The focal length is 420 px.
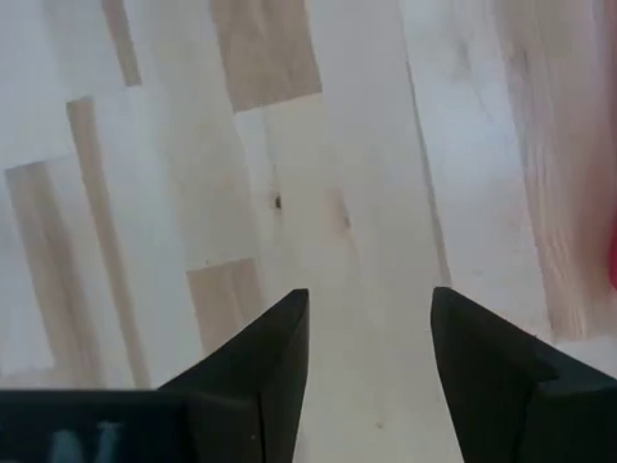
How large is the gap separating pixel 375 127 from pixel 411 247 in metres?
0.062

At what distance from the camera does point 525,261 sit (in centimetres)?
20.2

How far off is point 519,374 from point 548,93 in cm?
18.0

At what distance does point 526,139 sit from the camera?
197mm

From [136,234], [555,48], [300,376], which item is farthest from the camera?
[136,234]

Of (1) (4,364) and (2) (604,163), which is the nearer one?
(2) (604,163)

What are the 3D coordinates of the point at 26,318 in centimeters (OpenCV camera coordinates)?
(-16.0, 4.9, 24.1)

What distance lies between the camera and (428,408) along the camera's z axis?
0.707ft

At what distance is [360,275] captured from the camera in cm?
21.4

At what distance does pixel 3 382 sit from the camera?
24.7cm

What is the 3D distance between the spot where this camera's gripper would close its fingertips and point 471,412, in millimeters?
38

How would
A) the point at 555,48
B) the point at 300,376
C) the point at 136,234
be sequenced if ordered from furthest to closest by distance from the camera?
the point at 136,234 > the point at 555,48 > the point at 300,376

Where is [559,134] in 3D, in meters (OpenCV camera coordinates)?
(0.121, -0.047, 0.195)

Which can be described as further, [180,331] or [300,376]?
[180,331]

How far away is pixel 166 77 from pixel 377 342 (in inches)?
6.90

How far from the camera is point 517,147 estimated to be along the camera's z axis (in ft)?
0.649

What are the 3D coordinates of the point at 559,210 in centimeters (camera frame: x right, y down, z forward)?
(12.3, -1.0, 19.8)

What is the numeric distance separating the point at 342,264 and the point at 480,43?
127mm

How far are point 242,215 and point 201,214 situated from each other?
0.022 metres

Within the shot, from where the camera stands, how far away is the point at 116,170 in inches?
8.89

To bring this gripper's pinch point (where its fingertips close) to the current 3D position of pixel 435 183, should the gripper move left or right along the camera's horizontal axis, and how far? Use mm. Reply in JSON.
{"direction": "right", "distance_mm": 48}

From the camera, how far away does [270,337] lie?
0.075 m

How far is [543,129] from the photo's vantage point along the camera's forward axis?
19.6cm

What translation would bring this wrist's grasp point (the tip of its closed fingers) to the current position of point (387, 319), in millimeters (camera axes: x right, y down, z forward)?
(26, 27, 106)

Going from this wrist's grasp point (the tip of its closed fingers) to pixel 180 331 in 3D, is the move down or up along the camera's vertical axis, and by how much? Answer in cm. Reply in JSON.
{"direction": "down", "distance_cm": 3.5}

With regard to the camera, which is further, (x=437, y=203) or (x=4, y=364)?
(x=4, y=364)

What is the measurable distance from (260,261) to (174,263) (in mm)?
47
